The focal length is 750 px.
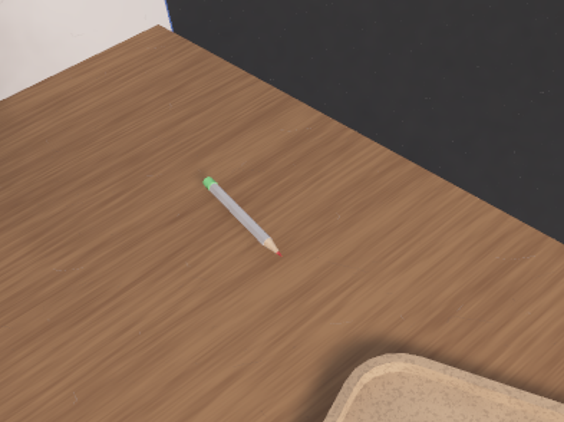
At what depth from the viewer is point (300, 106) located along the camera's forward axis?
0.57 metres

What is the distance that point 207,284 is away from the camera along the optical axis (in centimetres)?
44.6

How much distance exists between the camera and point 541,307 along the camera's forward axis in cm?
40.4

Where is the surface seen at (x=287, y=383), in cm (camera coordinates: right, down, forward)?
(0.3, 9.0, 38.6)

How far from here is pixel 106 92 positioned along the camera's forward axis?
0.62 meters

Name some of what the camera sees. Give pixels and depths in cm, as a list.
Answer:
- pencil [240,214]: 47.9 cm

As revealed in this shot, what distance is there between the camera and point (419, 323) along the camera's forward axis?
1.330 ft

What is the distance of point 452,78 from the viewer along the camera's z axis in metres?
1.85

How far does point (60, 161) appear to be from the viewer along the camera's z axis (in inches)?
21.97

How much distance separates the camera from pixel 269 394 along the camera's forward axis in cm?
38.3

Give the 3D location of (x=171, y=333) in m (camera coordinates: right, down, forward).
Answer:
(-0.062, 0.069, 0.421)
